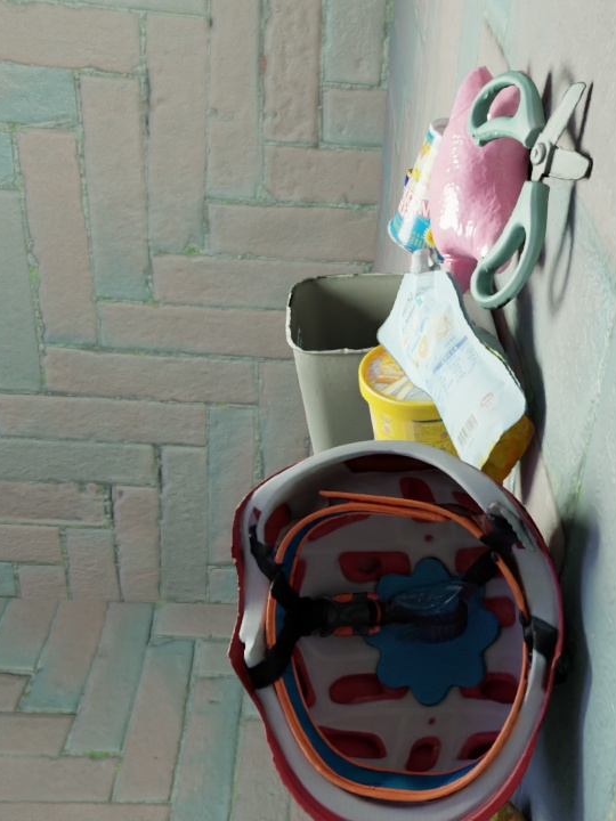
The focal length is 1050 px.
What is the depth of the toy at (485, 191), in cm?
84.3
